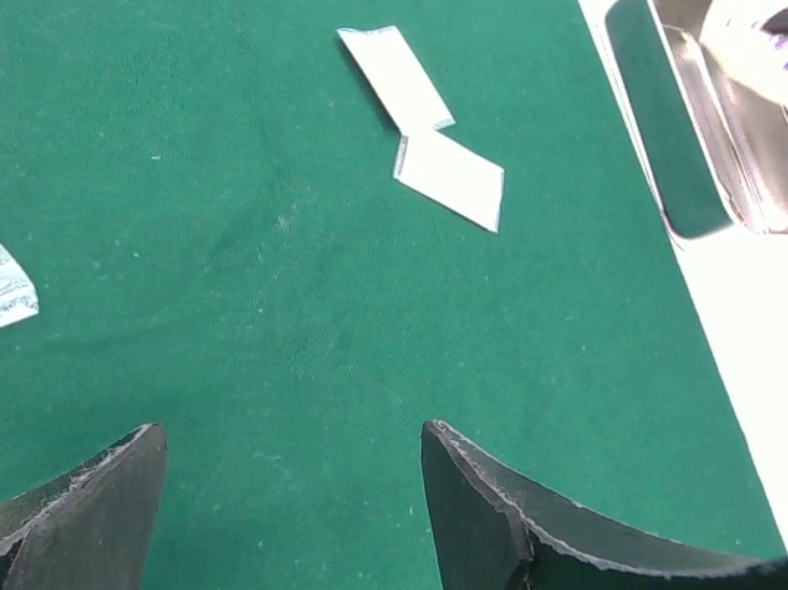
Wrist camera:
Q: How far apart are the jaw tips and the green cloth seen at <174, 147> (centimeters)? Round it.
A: Approximately 17 cm
